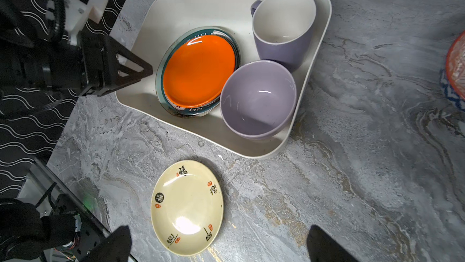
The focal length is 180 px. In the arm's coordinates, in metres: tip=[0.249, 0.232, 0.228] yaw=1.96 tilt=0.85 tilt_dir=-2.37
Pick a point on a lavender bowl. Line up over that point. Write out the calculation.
Lavender bowl: at (258, 97)
Where the gripper would land: (268, 207)
Gap right in the image ≈ 0.000 m
Gap up in the image ≈ 0.170 m
Image right, in the arm's axes = (cos(yaw), sin(yaw)) = (cos(1.96), sin(1.96)) = (-0.379, 0.925)
Image up, in the arm's axes = (-sin(yaw), cos(yaw)) = (-0.925, -0.379)
Move = gap right * image right + gap up * image up = 0.000 * (-0.379, 0.925) + 0.170 * (-0.925, -0.379) = (-0.157, -0.064) m
Target = tip + move = (0.249, 0.232) + (-0.157, -0.064) = (0.092, 0.168) m
Distance to move = sqrt((-0.157)^2 + (-0.064)^2) = 0.170 m
Lined up before moving (within 0.02 m)? 0.170 >= 0.02, so no
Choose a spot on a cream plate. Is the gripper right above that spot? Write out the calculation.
Cream plate: at (187, 203)
Where the gripper would land: (268, 207)
Gap right in the image ≈ -0.151 m
Gap up in the image ≈ 0.004 m
Image right, in the arm's axes = (cos(yaw), sin(yaw)) = (cos(1.96), sin(1.96)) = (-0.379, 0.925)
Image up, in the arm's axes = (-sin(yaw), cos(yaw)) = (-0.925, -0.379)
Move = gap right * image right + gap up * image up = -0.151 * (-0.379, 0.925) + 0.004 * (-0.925, -0.379) = (0.054, -0.141) m
Target = tip + move = (0.249, 0.232) + (0.054, -0.141) = (0.303, 0.091) m
Distance to move = sqrt(0.054^2 + (-0.141)^2) = 0.151 m
Lined up (within 0.02 m)? 0.151 >= 0.02, so no
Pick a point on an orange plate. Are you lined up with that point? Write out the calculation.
Orange plate: at (197, 71)
Where the gripper would land: (268, 207)
Gap right in the image ≈ -0.123 m
Gap up in the image ≈ 0.251 m
Image right, in the arm's axes = (cos(yaw), sin(yaw)) = (cos(1.96), sin(1.96)) = (-0.379, 0.925)
Image up, in the arm's axes = (-sin(yaw), cos(yaw)) = (-0.925, -0.379)
Move = gap right * image right + gap up * image up = -0.123 * (-0.379, 0.925) + 0.251 * (-0.925, -0.379) = (-0.186, -0.209) m
Target = tip + move = (0.249, 0.232) + (-0.186, -0.209) = (0.063, 0.023) m
Distance to move = sqrt((-0.186)^2 + (-0.209)^2) = 0.280 m
Lined up (within 0.02 m)? 0.280 >= 0.02, so no
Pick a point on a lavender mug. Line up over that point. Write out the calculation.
Lavender mug: at (283, 15)
Where the gripper would land: (268, 207)
Gap right in the image ≈ 0.056 m
Gap up in the image ≈ 0.278 m
Image right, in the arm's axes = (cos(yaw), sin(yaw)) = (cos(1.96), sin(1.96)) = (-0.379, 0.925)
Image up, in the arm's axes = (-sin(yaw), cos(yaw)) = (-0.925, -0.379)
Move = gap right * image right + gap up * image up = 0.056 * (-0.379, 0.925) + 0.278 * (-0.925, -0.379) = (-0.278, -0.054) m
Target = tip + move = (0.249, 0.232) + (-0.278, -0.054) = (-0.029, 0.178) m
Distance to move = sqrt((-0.278)^2 + (-0.054)^2) = 0.283 m
Lined up before moving (within 0.02 m)? 0.283 >= 0.02, so no
